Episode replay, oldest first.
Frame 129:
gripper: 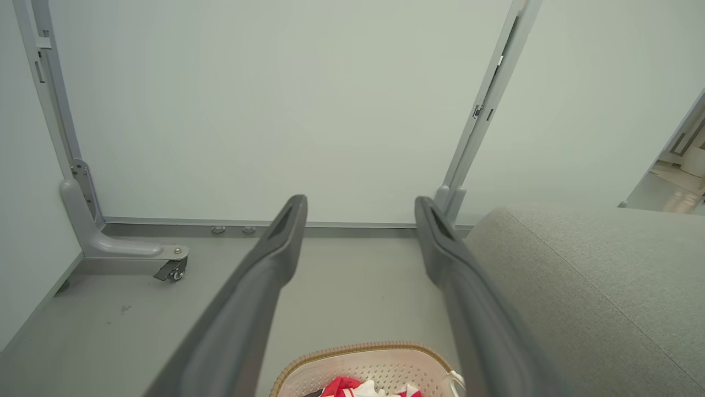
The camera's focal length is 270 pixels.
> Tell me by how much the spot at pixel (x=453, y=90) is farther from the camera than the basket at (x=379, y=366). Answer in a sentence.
It's 244 millimetres deeper.
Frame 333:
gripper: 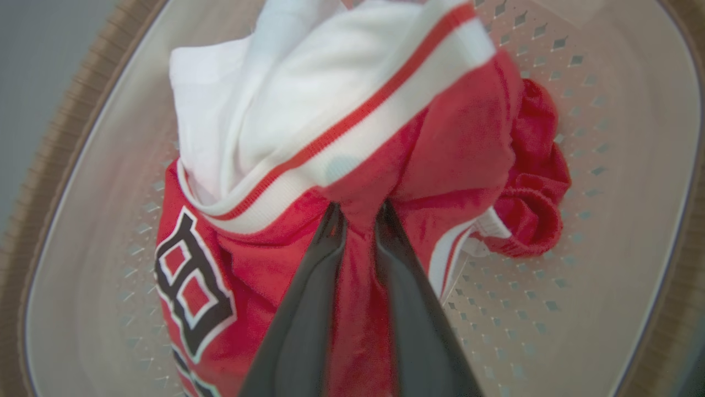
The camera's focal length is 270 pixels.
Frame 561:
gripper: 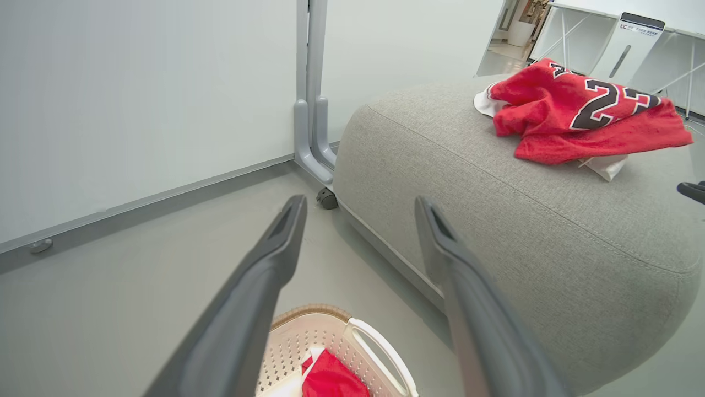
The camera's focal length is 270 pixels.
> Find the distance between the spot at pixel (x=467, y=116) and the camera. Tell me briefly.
Around 432 millimetres.
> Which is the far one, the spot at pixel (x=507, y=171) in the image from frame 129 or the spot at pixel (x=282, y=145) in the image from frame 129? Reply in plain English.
The spot at pixel (x=507, y=171) in the image from frame 129, I'd say.
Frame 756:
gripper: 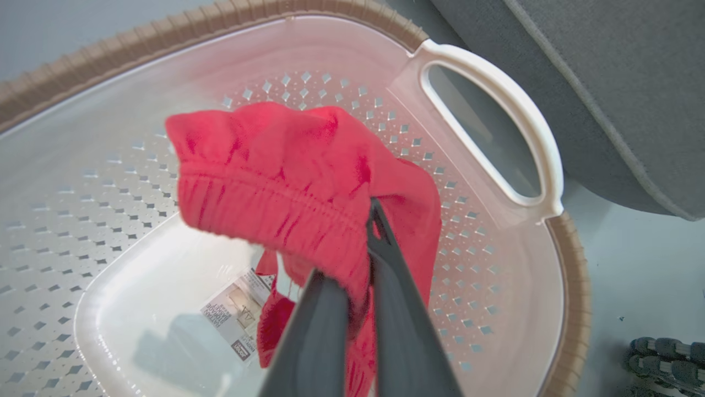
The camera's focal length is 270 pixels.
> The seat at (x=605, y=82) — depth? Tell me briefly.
Approximately 208 millimetres.
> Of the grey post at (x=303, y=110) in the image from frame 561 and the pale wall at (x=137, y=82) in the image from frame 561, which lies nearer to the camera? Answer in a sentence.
The pale wall is nearer the lens.
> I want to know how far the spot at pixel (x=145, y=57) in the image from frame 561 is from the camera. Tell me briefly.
About 437 millimetres.
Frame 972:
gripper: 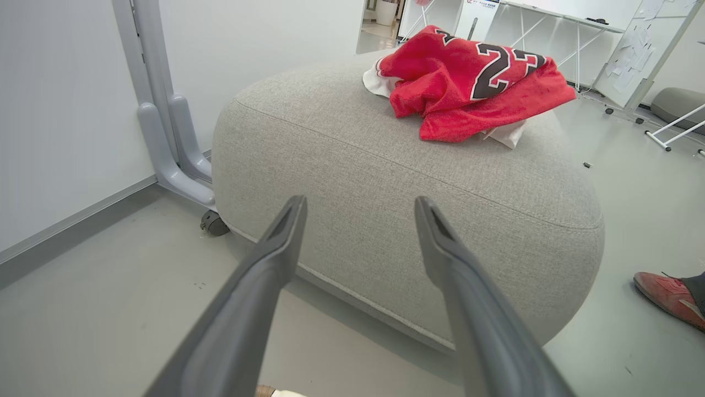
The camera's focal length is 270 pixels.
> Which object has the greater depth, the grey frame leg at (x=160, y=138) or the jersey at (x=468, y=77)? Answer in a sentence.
The grey frame leg is further away.
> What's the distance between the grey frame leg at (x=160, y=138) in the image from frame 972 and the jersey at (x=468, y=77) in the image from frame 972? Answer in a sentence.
I get 574 millimetres.
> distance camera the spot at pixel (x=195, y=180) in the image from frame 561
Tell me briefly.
Depth: 617 millimetres.
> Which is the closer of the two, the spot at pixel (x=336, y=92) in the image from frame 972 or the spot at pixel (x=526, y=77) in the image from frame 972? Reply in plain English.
The spot at pixel (x=526, y=77) in the image from frame 972, by the look of it.
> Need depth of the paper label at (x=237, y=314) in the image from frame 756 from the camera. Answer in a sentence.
It's about 198 millimetres away.
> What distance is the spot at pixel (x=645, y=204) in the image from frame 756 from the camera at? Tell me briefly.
255 millimetres from the camera.
